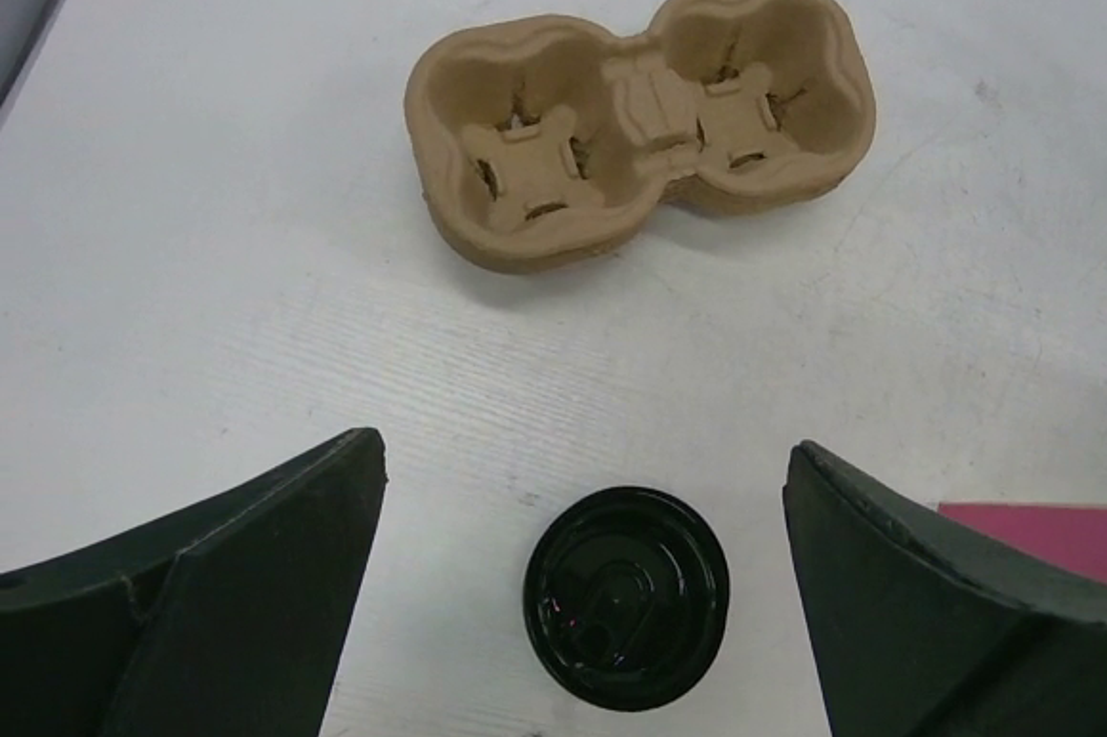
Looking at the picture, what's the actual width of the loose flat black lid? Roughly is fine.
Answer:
~9 cm
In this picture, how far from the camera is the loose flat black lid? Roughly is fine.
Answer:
~33 cm
